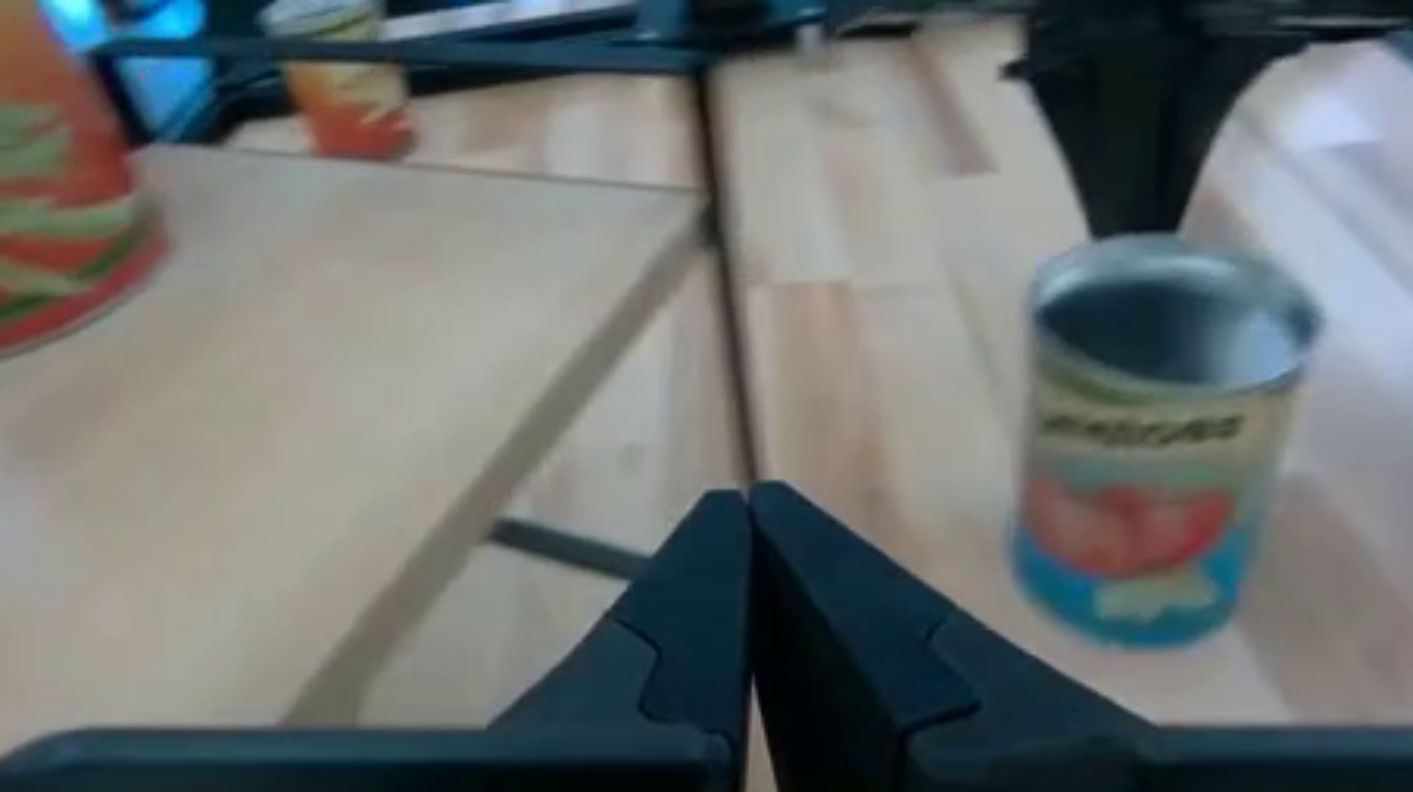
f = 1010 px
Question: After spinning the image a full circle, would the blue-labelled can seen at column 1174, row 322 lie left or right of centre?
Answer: right

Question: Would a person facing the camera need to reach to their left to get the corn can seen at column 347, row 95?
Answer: no

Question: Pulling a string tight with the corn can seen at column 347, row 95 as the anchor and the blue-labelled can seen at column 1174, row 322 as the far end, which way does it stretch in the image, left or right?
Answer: right

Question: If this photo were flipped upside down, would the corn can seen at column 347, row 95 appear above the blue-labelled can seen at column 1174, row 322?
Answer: no

